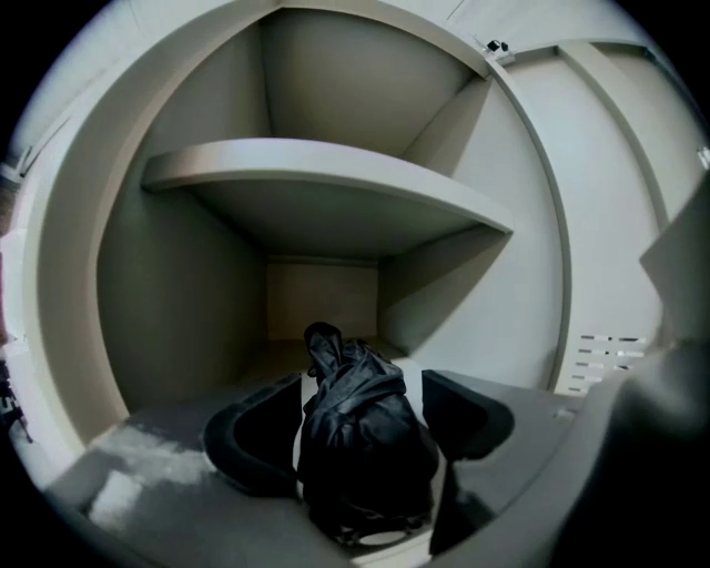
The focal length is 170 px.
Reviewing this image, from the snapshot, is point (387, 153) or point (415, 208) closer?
point (415, 208)

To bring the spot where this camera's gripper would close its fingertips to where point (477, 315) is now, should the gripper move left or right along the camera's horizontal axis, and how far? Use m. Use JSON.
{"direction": "right", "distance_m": 0.135}

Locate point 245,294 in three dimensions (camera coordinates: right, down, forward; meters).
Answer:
(-0.185, 0.015, 0.247)

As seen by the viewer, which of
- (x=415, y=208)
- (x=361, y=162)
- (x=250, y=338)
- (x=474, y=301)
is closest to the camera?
(x=361, y=162)

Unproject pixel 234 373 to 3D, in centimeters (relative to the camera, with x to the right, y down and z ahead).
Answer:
(-17.0, 12.2, 18.6)

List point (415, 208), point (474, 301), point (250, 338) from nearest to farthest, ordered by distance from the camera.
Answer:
1. point (415, 208)
2. point (474, 301)
3. point (250, 338)

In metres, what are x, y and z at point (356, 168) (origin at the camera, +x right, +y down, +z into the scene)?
(0.000, -0.067, 0.084)

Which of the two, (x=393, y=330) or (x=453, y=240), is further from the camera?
(x=393, y=330)

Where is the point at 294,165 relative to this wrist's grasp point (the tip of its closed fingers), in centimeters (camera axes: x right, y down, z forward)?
(-4.2, -11.9, -3.3)

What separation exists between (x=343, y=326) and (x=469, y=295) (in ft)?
1.002

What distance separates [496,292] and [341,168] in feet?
0.613

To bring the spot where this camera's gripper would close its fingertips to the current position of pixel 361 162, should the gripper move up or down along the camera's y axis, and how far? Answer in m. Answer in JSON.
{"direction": "up", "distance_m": 0.124}

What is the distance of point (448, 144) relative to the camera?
192mm

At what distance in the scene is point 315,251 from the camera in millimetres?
337

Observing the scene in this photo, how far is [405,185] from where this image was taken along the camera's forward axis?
9.4 centimetres

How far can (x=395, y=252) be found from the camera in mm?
334

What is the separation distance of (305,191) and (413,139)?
297 millimetres

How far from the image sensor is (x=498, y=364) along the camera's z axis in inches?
5.55

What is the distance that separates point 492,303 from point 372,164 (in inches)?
7.07

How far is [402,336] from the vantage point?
335 mm

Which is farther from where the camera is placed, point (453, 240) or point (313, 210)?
point (453, 240)

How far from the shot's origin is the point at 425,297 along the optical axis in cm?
26.8

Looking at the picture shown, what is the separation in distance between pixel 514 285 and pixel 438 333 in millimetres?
133

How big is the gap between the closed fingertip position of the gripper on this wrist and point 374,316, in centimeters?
33.8

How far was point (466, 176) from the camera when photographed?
0.579ft

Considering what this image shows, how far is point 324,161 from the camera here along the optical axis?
0.080 meters

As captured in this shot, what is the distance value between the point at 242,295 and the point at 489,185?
0.369 m
